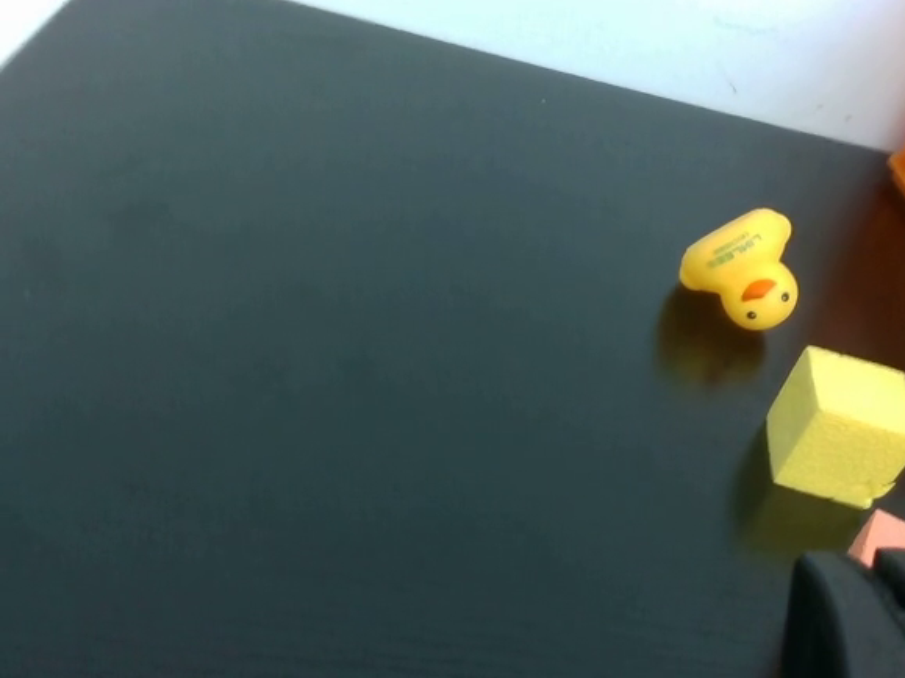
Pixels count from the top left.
If a scanner read this picture from top to bottom, which of the duck or the yellow cube at pixel (846, 433) would get scanned first?
The duck.
If the camera had to dodge the yellow cube at pixel (846, 433), which way should it dodge, left or right?
Left.
Viewed upside down, would the yellow cube at pixel (846, 433) look lower in the photo than the duck?
No.
